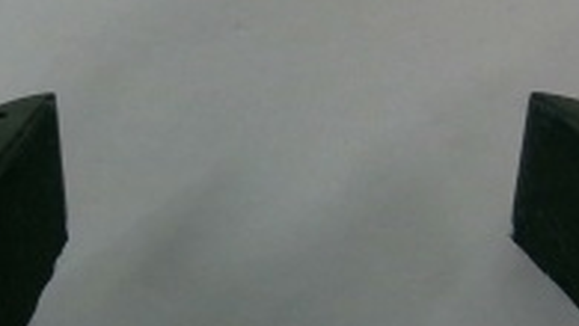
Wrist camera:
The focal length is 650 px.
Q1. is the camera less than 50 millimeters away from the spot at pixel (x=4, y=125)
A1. Nope

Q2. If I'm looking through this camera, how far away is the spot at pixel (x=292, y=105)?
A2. The estimated depth of the spot at pixel (x=292, y=105) from the camera is 133 millimeters.

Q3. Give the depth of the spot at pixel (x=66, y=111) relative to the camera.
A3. The spot at pixel (x=66, y=111) is at a depth of 135 millimeters.

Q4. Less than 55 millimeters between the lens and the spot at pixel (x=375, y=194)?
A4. Nope

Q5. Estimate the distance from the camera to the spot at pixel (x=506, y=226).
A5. Seen from the camera, the spot at pixel (x=506, y=226) lies at a depth of 124 millimeters.

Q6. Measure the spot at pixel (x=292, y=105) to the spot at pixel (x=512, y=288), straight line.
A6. The 3D distance between the spot at pixel (x=292, y=105) and the spot at pixel (x=512, y=288) comes to 53 millimeters.

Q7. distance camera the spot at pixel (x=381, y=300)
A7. The spot at pixel (x=381, y=300) appears at a camera distance of 120 millimeters.

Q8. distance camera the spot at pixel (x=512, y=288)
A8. Relative to the camera, the spot at pixel (x=512, y=288) sits at a depth of 121 millimeters.

